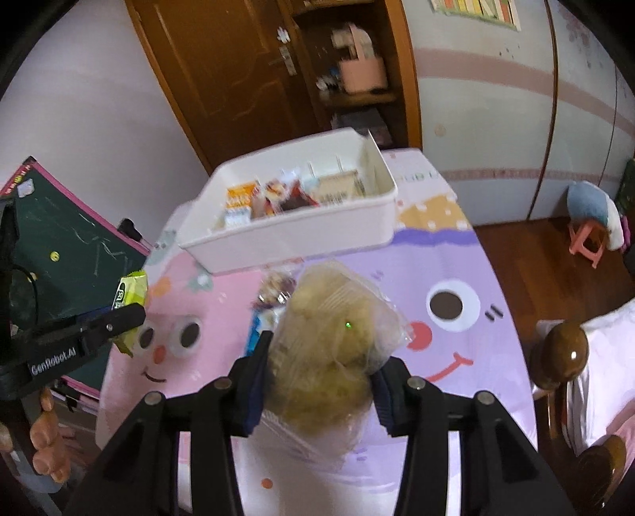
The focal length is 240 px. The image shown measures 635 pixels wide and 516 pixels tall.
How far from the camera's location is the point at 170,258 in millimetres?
456

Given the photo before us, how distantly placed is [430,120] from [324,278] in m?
0.926

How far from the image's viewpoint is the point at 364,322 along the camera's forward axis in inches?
3.39

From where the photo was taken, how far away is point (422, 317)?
0.250m

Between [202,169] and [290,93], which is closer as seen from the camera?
[290,93]

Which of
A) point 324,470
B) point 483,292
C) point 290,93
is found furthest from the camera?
point 290,93

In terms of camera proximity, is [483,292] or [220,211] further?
[220,211]

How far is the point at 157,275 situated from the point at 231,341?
281 millimetres

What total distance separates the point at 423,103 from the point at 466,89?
196mm

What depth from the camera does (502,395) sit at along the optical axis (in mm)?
169

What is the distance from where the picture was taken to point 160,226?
3.550ft

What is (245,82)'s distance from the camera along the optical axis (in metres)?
1.059

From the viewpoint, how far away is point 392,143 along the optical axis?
1001 millimetres

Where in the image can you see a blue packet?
[256,330]

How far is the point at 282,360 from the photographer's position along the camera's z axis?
0.303 feet

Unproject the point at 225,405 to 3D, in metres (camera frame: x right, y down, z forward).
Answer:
(-0.031, 0.045, 0.069)

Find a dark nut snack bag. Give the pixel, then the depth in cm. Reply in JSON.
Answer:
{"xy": [276, 287], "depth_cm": 28.7}

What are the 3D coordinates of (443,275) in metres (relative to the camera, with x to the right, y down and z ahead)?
(0.156, 0.002, 0.272)

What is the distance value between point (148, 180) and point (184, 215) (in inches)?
30.47
